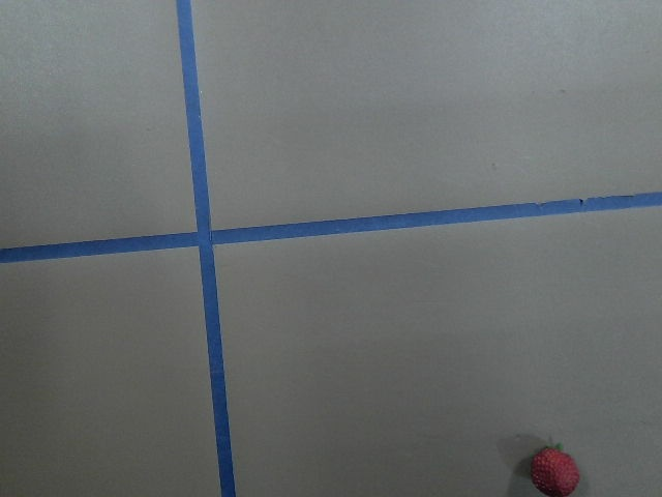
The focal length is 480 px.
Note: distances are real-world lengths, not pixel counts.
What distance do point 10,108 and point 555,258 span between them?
1.291 ft

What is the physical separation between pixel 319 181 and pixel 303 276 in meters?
0.067

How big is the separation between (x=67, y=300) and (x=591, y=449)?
382mm

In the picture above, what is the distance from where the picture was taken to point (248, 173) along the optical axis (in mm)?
333

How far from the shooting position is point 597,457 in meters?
0.340

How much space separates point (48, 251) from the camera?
13.08 inches

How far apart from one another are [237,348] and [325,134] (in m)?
0.161

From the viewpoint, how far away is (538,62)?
336mm

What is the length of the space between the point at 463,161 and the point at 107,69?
0.255 meters

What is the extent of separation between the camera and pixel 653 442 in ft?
1.118

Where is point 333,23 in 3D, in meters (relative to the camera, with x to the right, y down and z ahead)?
(0.001, -0.158, 0.333)

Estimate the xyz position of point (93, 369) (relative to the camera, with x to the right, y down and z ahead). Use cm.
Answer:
(-16.5, 8.2, 33.4)

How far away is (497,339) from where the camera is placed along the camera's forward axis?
33.8 cm

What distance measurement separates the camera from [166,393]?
334 millimetres

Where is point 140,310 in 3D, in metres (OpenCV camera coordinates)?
(-0.133, 0.041, 0.334)

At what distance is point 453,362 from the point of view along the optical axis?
1.108 ft

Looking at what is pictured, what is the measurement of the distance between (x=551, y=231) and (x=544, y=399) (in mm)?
118

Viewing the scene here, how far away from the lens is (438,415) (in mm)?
338
